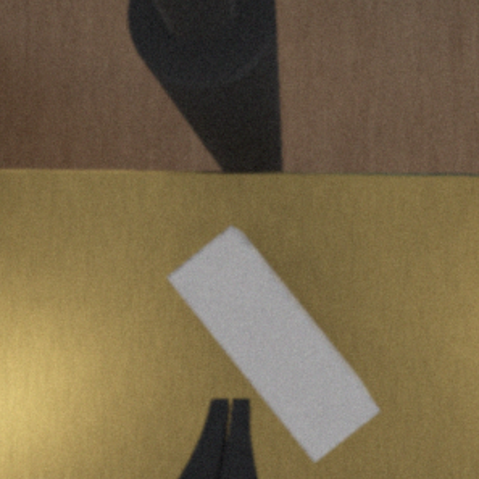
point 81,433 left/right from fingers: 11 cm to the left.
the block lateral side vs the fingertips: Right.
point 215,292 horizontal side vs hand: Left.
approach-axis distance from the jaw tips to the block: 8 cm.
